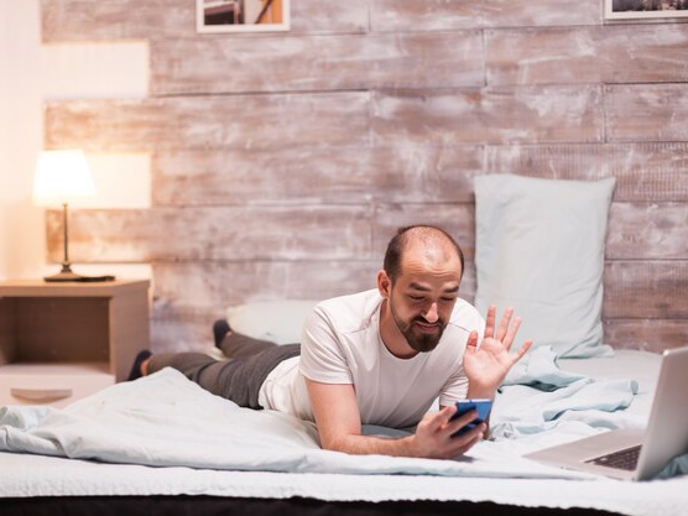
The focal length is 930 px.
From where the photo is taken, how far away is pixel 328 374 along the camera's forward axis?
177 centimetres

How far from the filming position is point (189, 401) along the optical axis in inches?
86.4

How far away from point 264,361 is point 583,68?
64.7 inches

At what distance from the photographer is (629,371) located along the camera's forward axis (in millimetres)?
2678

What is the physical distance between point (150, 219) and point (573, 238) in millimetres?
1516

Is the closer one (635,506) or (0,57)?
(635,506)

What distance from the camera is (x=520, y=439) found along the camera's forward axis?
6.07 feet

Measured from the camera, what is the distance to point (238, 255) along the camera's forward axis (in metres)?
3.38

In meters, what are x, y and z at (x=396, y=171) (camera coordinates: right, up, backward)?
(0.19, 0.31, -3.30)

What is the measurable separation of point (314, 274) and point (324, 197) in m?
0.28

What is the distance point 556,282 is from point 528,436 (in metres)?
1.23

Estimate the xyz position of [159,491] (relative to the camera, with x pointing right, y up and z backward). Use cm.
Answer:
(-30, -38, -152)

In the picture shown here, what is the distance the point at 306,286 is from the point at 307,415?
4.37 ft

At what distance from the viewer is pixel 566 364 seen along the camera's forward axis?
2.85 meters

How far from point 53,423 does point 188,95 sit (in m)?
1.77

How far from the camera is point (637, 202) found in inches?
127

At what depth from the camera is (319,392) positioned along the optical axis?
5.79 feet

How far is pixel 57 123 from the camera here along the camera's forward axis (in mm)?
3455

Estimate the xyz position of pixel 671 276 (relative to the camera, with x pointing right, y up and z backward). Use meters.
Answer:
(1.14, -0.06, -3.21)

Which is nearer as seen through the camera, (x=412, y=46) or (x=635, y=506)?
(x=635, y=506)
